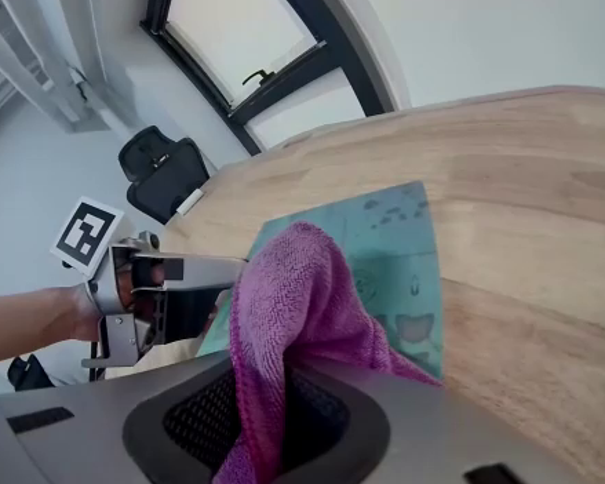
Give the depth of the surface at x=451, y=189 relative to the camera. [centimetres] Round it. Number only. 18
How much distance separates the camera from the surface at x=273, y=244 in centimetres? Round it. Number only. 11
How far is the surface at x=320, y=276 from me, looking through this camera in centimetres? Round it. Number only. 10
Find the real distance, not the image one, between the surface at x=451, y=189 and the surface at x=132, y=170. [centimetres] Round it. Number only. 120
quick q: the surface at x=132, y=170 farther from cam than the surface at x=210, y=86? Reply YES or NO. NO
So how far away from us is the surface at x=336, y=392 in this picture in centimetres? Round it. Number only. 6
